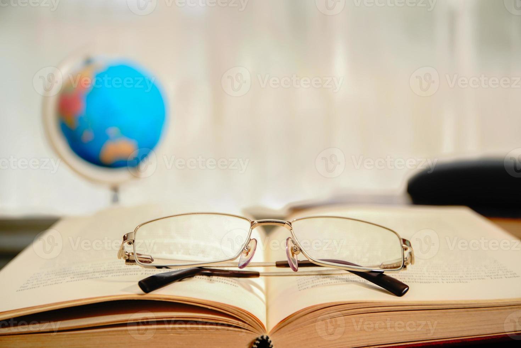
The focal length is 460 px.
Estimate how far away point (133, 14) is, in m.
0.522
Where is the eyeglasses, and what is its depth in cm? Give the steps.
Location: (238, 243)
Edges: (122, 245), (413, 254)
Size in the image = √((413 - 122)² + (254 - 245)²) = 291 px
Physical size ≈ 14.2 cm
Distance = focal length · physical size / size in the image = 460 · 14.2 / 291 = 22.4 cm
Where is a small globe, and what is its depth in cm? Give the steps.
Location: (110, 114)
Edges: (63, 75), (153, 147)
Size in the image = √((153 - 63)² + (147 - 75)²) = 115 px
Physical size ≈ 9.7 cm
Distance = focal length · physical size / size in the image = 460 · 9.7 / 115 = 38.8 cm
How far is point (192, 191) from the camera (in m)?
0.557
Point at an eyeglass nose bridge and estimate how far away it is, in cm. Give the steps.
Location: (271, 223)
Edges: (251, 223), (290, 224)
Size in the image = √((290 - 251)² + (224 - 223)²) = 39 px
Physical size ≈ 1.8 cm
Distance = focal length · physical size / size in the image = 460 · 1.8 / 39 = 21.2 cm
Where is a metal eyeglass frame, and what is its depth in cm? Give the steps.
Location: (245, 249)
Edges: (117, 255), (413, 262)
Size in the image = √((413 - 117)² + (262 - 255)²) = 296 px
Physical size ≈ 13.1 cm
Distance = focal length · physical size / size in the image = 460 · 13.1 / 296 = 20.4 cm
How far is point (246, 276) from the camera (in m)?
0.209
